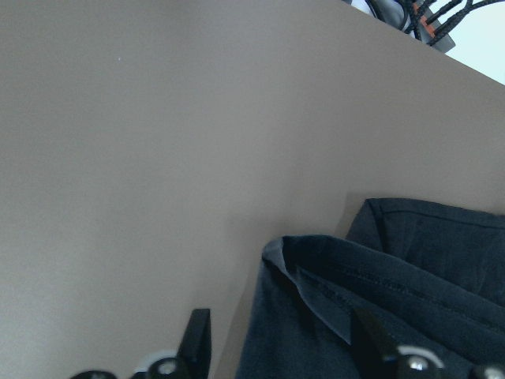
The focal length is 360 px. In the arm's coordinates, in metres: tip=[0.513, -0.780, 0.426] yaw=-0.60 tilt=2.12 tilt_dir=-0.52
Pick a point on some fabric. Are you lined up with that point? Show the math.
Fabric: at (421, 264)
Where the gripper would land if it went straight down: (282, 321)
Error right in the image: about 0.156 m
Error up in the image: about 0.018 m
Image right, in the arm's axes = (cos(yaw), sin(yaw)) = (cos(-0.60), sin(-0.60)) = (0.825, -0.565)
Image up, in the arm's axes = (-sin(yaw), cos(yaw)) = (0.565, 0.825)
Move = error right * image right + error up * image up = 0.156 * (0.825, -0.565) + 0.018 * (0.565, 0.825) = (0.139, -0.073) m
Goal = tip + move = (0.513, -0.780) + (0.139, -0.073) = (0.652, -0.853) m
Distance to move = sqrt(0.139^2 + (-0.073)^2) = 0.157 m
Lined up (within 0.02 m)? 0.157 >= 0.02, so no
